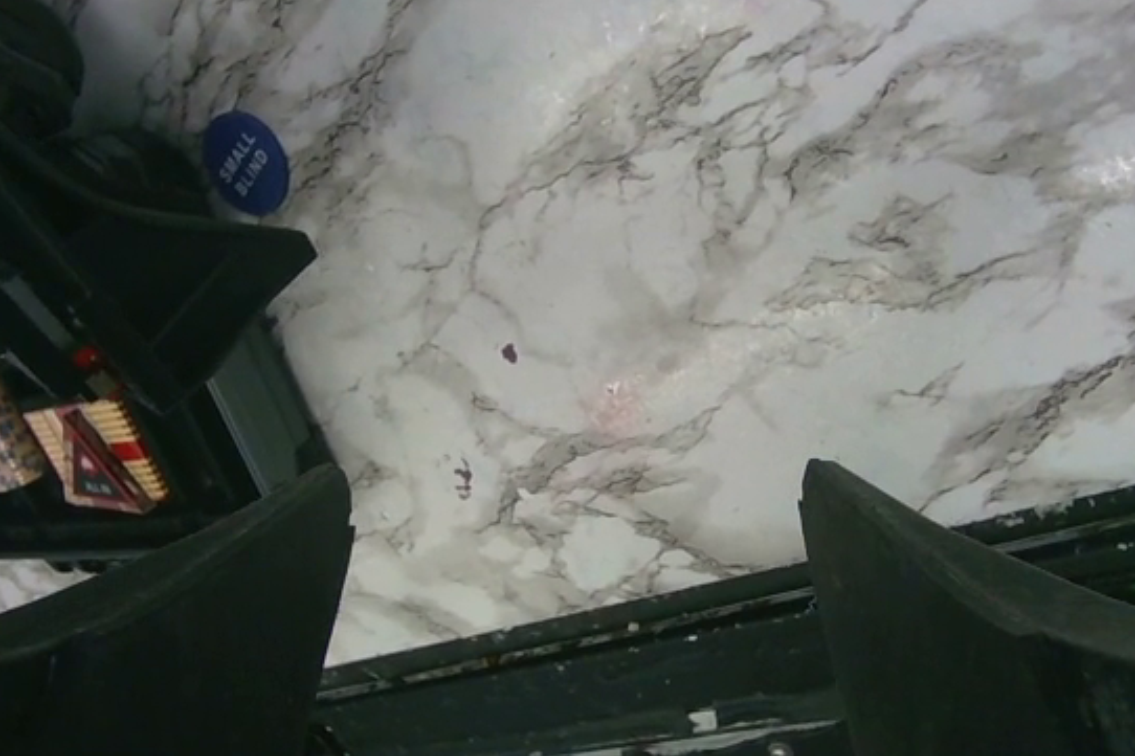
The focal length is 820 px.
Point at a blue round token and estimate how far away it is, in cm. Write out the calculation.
Pixel: (246, 158)
Edge pixels: (220, 114), (274, 211)
Size in the image = √((274 − 220)² + (211 − 114)²) = 111 px
Actual size ≈ 4.9 cm
Distance from the camera = focal length × actual size / size in the image = 820 × 4.9 / 111 = 36.2 cm
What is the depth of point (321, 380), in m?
0.43
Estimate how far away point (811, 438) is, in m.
0.34
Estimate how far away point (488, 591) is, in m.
0.45
